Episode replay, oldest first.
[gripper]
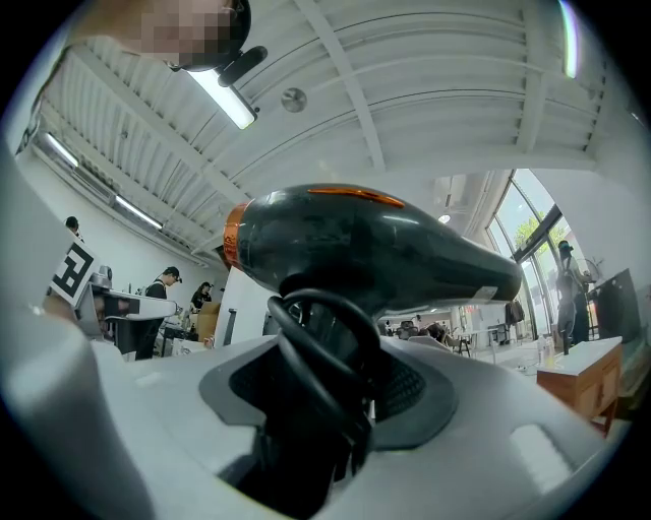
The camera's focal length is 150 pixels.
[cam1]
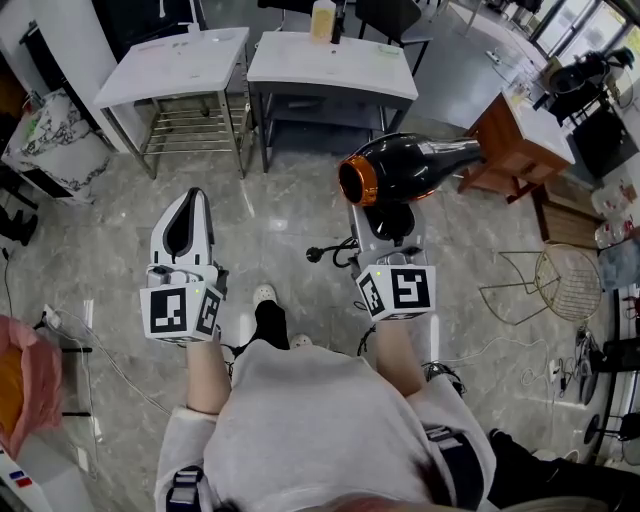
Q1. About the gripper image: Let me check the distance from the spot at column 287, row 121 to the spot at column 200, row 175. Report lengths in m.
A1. 1.37 metres

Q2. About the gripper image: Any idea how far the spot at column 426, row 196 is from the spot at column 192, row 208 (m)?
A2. 6.60 metres

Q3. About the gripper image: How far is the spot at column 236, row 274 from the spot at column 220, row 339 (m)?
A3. 0.97 metres

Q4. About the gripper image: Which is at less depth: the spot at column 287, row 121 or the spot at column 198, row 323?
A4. The spot at column 287, row 121

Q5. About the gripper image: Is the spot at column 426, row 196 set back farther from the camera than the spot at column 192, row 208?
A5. Yes

